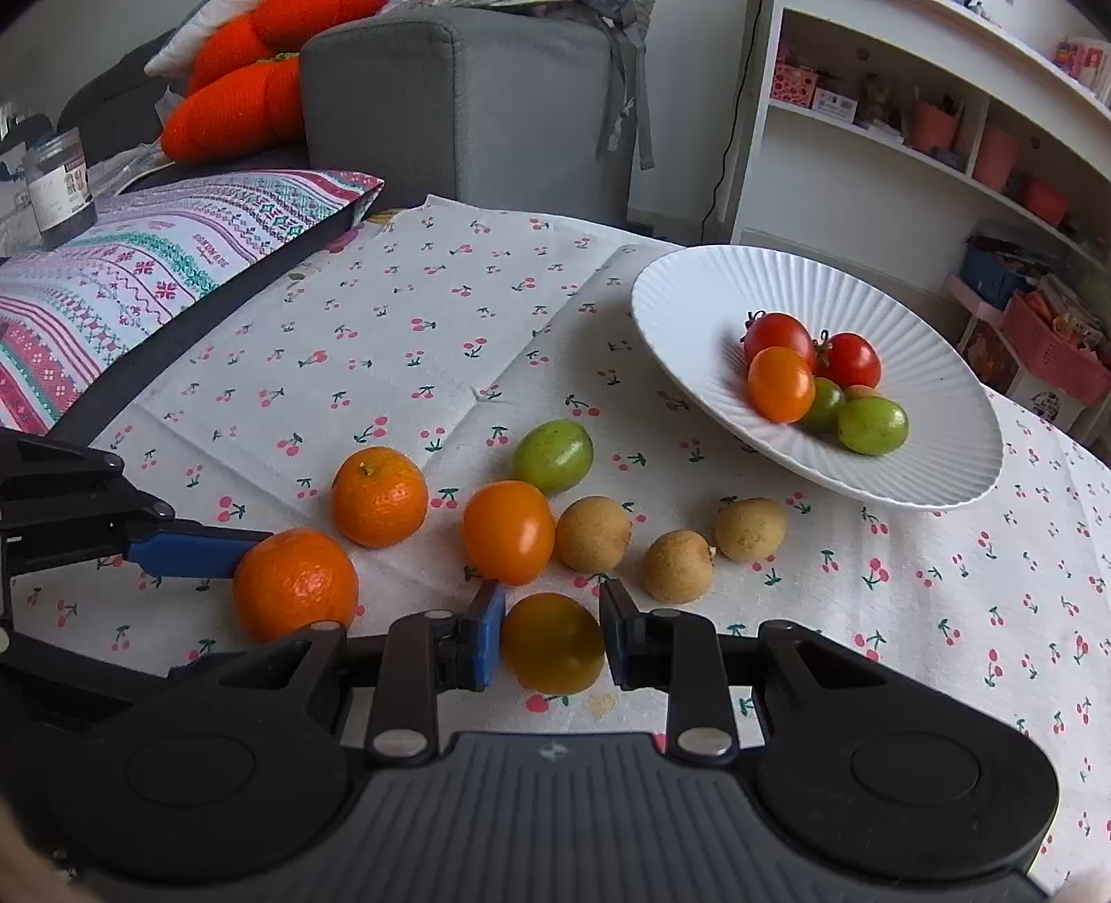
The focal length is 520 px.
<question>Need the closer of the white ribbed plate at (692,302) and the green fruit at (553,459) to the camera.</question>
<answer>green fruit</answer>
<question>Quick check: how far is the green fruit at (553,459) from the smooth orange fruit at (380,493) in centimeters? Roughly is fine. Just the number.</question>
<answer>7</answer>
